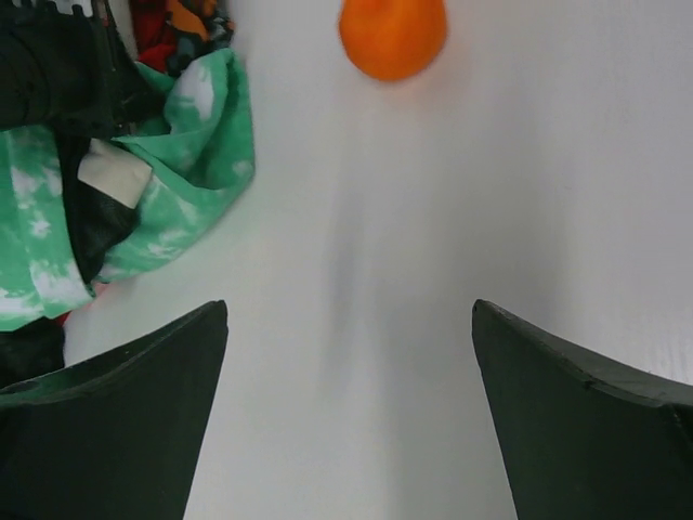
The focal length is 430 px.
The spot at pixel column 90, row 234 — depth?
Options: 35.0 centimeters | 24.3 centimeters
35.0 centimeters
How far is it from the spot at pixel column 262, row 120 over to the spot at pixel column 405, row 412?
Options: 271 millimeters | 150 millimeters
271 millimeters
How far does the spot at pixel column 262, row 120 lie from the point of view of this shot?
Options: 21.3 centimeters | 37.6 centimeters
37.6 centimeters
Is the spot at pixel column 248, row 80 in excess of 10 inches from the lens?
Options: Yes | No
Yes
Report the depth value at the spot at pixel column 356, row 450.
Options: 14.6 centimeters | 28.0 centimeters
28.0 centimeters
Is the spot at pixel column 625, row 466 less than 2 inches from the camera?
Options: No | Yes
No
